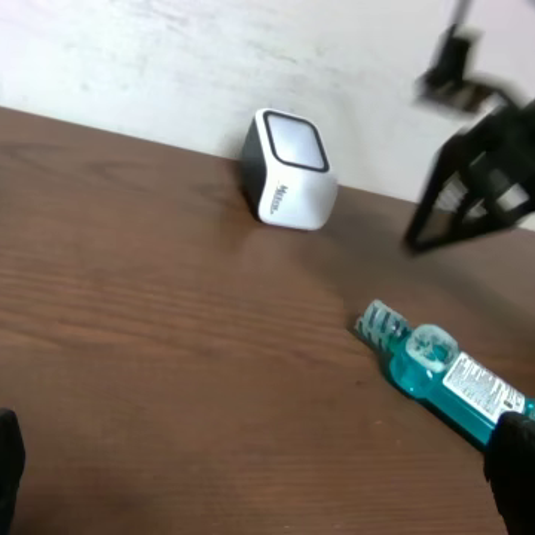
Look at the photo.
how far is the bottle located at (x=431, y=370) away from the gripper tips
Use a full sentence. Measured at the fingertips, my distance to the bottle located at (x=431, y=370) is 29.5 centimeters.
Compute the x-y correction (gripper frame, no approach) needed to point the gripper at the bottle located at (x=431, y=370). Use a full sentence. To line the gripper up with the bottle located at (x=431, y=370) in its own frame, it should move 13.3 centimeters right and 15.2 centimeters down.
